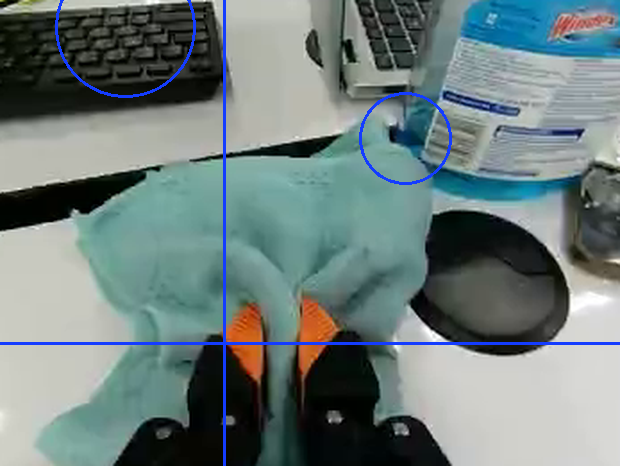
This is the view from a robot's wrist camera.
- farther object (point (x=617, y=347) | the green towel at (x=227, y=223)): point (x=617, y=347)
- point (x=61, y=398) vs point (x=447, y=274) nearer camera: point (x=61, y=398)
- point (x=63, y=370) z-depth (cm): 19.7
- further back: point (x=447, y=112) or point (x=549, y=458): point (x=447, y=112)
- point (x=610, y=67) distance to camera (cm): 20.0
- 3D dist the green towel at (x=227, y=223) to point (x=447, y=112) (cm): 13.2
